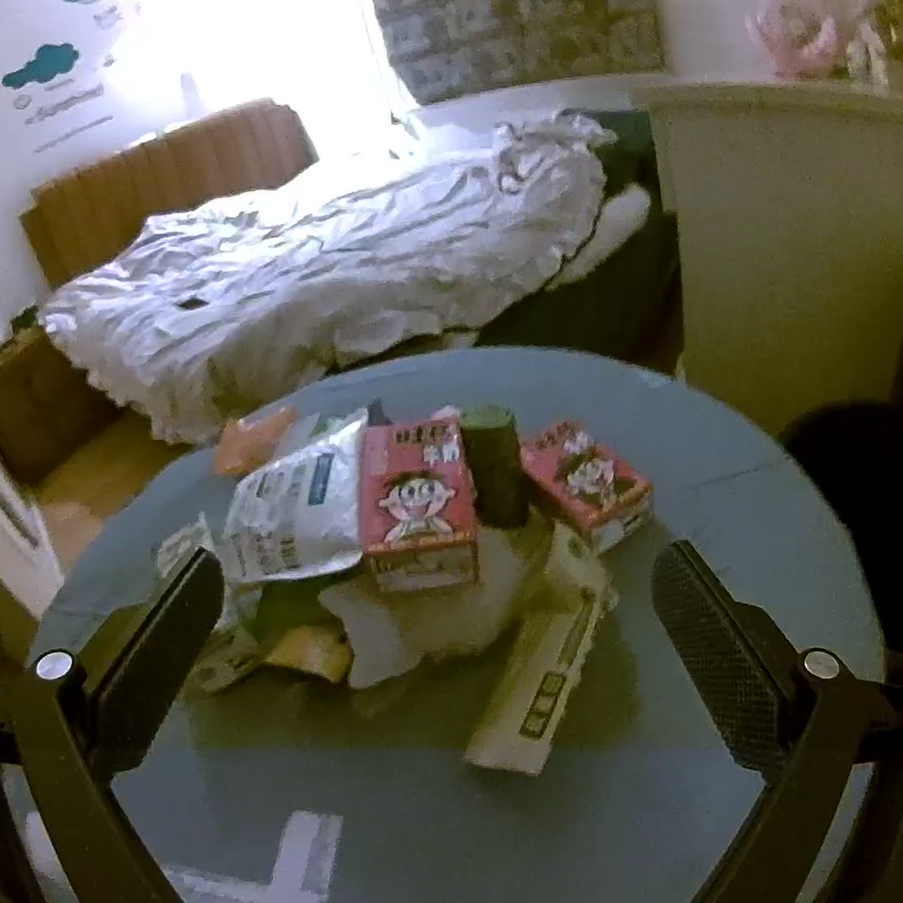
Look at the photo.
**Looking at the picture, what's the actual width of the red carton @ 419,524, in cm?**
5.0cm

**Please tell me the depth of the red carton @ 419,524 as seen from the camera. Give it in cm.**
22.3cm

